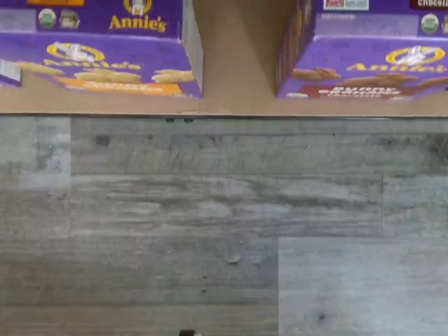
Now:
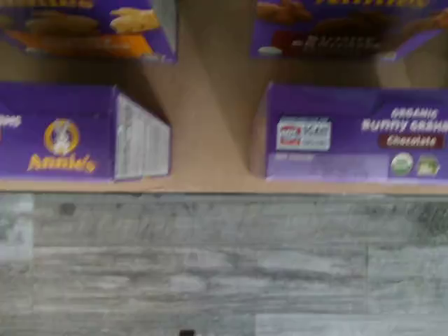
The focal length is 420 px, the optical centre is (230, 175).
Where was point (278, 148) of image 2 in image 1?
[324, 8]
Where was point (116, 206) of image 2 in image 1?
[148, 137]
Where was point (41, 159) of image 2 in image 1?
[120, 20]
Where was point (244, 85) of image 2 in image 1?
[272, 14]
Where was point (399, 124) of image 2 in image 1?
out of view
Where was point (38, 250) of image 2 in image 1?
[75, 178]
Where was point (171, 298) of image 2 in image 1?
[200, 223]
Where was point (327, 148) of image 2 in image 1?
[366, 8]
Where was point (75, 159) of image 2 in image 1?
[149, 21]
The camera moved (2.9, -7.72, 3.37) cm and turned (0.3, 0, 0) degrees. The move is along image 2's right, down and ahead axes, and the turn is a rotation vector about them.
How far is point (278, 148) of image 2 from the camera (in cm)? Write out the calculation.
In image 1: (324, 8)
Lens distortion: small
With the camera's turn undone = (324, 8) rotated by (-0.3, 0, 0) degrees = (324, 11)
Shift in y = 11 - 148 = -137 px
Pixels from centre = 11 - 175 = -164 px
Depth = (focal length × move down - pixels from centre × move ahead) / shift = (420 × (-7.72) - (-164) × 3.37) / (-137) = (-3242.4 - (-552.68)) / (-137) = -2689.72 / (-137) = 19.6 cm
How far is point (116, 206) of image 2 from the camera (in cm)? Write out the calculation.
In image 1: (148, 137)
Lens distortion: small
With the camera's turn undone = (148, 137) rotated by (-0.3, 0, 0) degrees = (148, 139)
Shift in y = 139 - 206 = -67 px
Pixels from centre = 139 - 175 = -36 px
Depth = (focal length × move down - pixels from centre × move ahead) / shift = (420 × (-7.72) - (-36) × 3.37) / (-67) = (-3242.4 - (-121.32)) / (-67) = -3121.08 / (-67) = 46.6 cm
